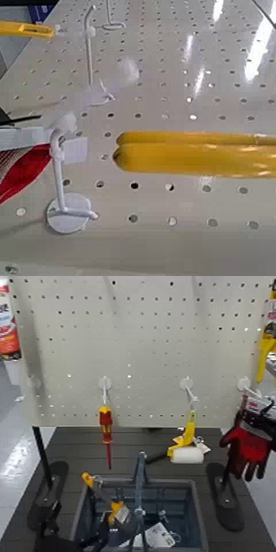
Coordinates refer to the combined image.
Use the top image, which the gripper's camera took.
Prompt: I want the one farther from the camera, the white hook seen at 60,183 or the spot at pixel 238,183.
Response: spot at pixel 238,183

Prompt: Would you say the spot at pixel 83,198 is behind the spot at pixel 156,31, depth-wise, from the camera's view?
Response: no

Prompt: Find the distance between the spot at pixel 86,176 and the camera. Use mm. Roughly is fine. Number only.
Response: 211

Prompt: Checking: how far is the spot at pixel 189,56 from my camera right now, in mm? Roughly is fine. Number only.
Response: 351

Prompt: Please report the distance between the lens and the spot at pixel 227,238. Use mm. Roughly is fine. Number only.
Response: 179

Prompt: Distance of the spot at pixel 234,198 from camera < 100 millimeters?
Response: no

Prompt: The white hook seen at 60,183 from the spot at pixel 156,31, distance, in mm? Roughly is fine. Number only.
Response: 337

Prompt: How far is the spot at pixel 234,198 away from the spot at pixel 189,56, in mm? Roughly is fine. Number only.
Response: 220

